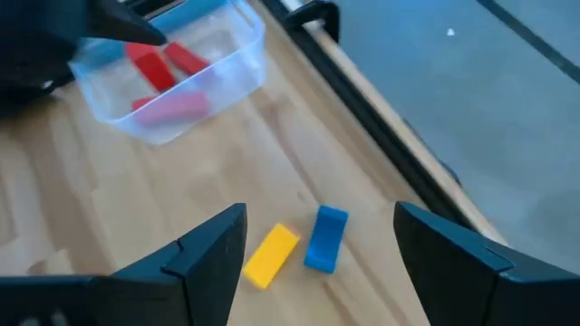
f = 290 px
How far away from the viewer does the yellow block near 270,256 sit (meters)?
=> 0.297
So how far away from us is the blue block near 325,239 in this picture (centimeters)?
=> 30.5
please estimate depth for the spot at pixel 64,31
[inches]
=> 6.4
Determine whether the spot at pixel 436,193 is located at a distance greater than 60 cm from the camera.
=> No
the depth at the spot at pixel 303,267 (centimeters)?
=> 30.5
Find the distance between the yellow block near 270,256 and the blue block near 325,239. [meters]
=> 0.059
